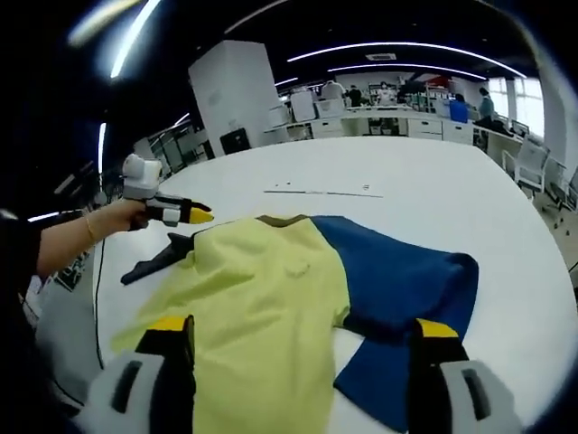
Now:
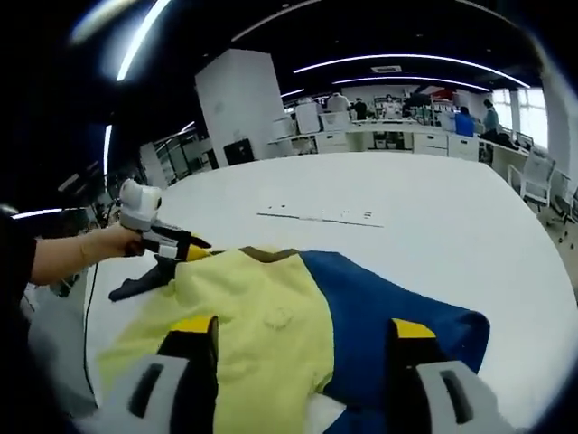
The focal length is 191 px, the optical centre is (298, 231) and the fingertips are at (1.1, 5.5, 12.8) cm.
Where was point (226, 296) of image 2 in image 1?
[244, 257]
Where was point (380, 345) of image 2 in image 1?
[387, 284]
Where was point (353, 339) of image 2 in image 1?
[364, 280]
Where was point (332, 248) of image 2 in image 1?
[337, 213]
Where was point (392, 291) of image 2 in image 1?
[392, 244]
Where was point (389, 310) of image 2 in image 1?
[391, 258]
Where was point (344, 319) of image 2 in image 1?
[354, 266]
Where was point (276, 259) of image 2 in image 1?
[289, 224]
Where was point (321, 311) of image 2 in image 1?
[333, 261]
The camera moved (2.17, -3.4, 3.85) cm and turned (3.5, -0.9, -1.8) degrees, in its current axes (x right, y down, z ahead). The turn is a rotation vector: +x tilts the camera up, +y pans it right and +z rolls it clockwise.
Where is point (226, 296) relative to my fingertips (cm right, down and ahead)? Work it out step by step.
Same point in image 1: (244, 257)
Lens distortion: too large to triangulate
Estimated depth ~ 22.9 cm
Right of the camera ~ -9.6 cm
Down from the camera ~ 8.6 cm
Offset = (right, down, depth) - fingertips = (-9.6, 8.6, 22.9) - (1.1, 5.5, 12.8) = (-10.7, 3.1, 10.1) cm
Between the fingers? no
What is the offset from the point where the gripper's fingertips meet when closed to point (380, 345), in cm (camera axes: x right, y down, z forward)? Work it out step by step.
Same point in image 1: (387, 284)
Lens distortion: too large to triangulate
Estimated depth ~ 14.0 cm
Right of the camera ~ 7.5 cm
Down from the camera ~ 10.5 cm
Offset = (right, down, depth) - fingertips = (7.5, 10.5, 14.0) - (1.1, 5.5, 12.8) = (6.4, 5.0, 1.2) cm
Between the fingers? no
